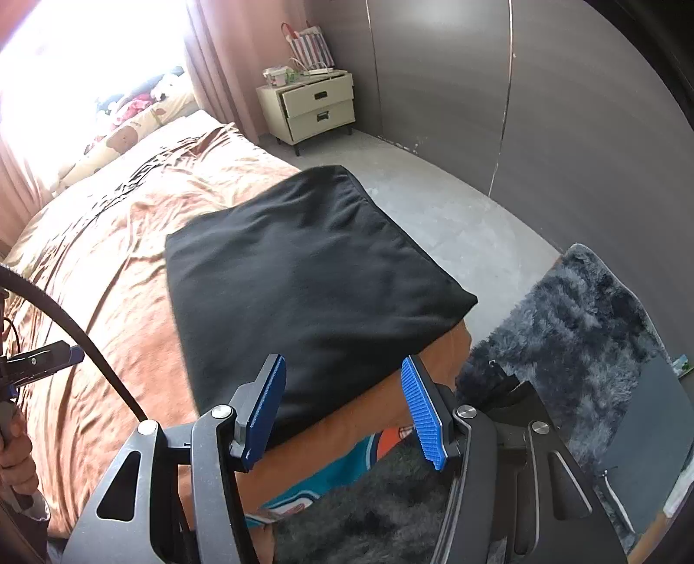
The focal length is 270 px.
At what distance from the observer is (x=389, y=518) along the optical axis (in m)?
0.553

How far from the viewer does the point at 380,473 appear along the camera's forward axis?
2.066 feet

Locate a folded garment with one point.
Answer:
(303,277)

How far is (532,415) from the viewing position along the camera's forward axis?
22.29 inches

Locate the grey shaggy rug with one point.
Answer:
(585, 313)
